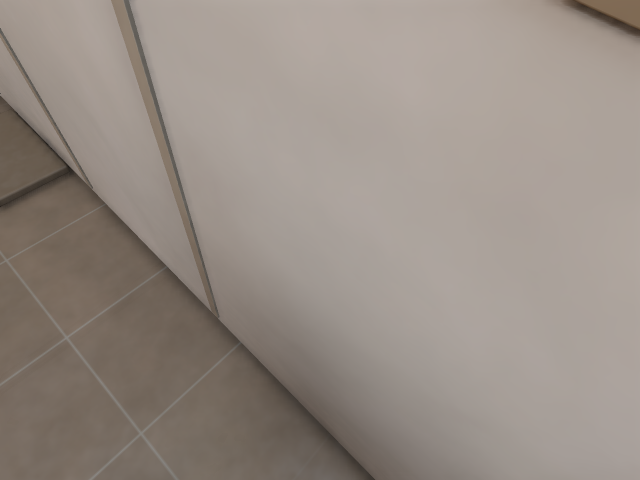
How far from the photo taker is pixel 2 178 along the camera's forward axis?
110.7cm

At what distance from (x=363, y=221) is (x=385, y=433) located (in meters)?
0.417

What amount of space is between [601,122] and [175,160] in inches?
18.10

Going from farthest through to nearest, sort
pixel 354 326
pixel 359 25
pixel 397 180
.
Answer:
pixel 354 326, pixel 397 180, pixel 359 25

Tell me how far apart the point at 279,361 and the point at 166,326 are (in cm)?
35.3

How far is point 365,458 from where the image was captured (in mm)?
758

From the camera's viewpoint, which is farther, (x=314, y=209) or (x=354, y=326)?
(x=354, y=326)

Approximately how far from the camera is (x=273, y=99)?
0.275 metres

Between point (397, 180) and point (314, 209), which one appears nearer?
point (397, 180)

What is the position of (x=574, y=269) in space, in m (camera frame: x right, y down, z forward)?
(0.127, 0.015, 0.189)

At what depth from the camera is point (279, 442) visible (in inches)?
33.10

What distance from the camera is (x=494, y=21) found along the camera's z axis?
0.149 meters

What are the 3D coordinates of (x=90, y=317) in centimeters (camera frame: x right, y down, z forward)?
(-57.0, 19.2, 94.5)

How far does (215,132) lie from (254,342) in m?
0.570

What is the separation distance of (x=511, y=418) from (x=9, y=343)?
3.484ft

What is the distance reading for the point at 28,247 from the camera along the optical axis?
1.030 m

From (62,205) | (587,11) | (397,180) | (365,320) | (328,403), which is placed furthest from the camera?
(62,205)

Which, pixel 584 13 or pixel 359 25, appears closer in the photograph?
pixel 584 13

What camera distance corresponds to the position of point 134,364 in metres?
0.896

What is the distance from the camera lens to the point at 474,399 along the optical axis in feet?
1.086

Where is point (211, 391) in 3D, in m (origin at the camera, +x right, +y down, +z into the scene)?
(-0.252, 0.351, 0.883)

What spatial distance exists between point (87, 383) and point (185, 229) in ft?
1.655

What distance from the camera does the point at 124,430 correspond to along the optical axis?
2.693 feet
